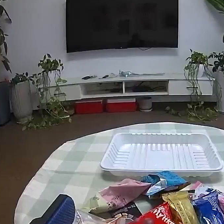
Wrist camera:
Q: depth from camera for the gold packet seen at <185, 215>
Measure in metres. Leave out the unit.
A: 0.28
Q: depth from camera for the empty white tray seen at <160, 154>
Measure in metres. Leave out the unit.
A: 0.52
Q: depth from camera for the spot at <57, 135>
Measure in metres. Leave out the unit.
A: 1.97
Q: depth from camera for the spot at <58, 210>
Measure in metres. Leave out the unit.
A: 0.09
